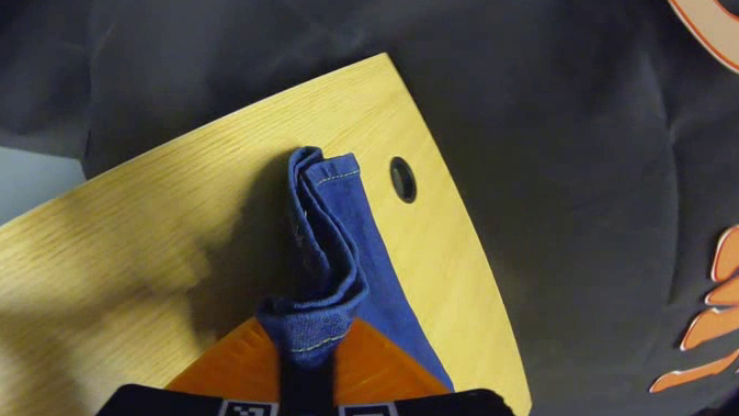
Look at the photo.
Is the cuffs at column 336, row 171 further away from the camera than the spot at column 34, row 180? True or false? False
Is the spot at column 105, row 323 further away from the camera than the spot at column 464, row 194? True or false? False
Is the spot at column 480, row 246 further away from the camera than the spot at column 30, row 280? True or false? True
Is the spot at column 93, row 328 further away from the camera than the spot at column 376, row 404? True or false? True
